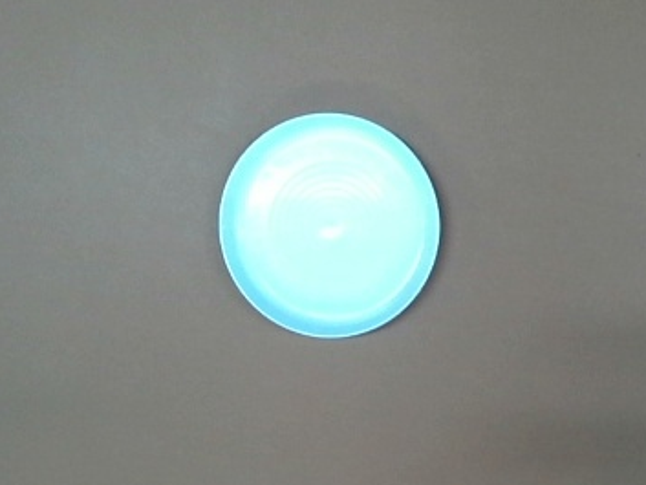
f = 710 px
The width across the light blue plate at pixel 330,222 works out to 183 millimetres.
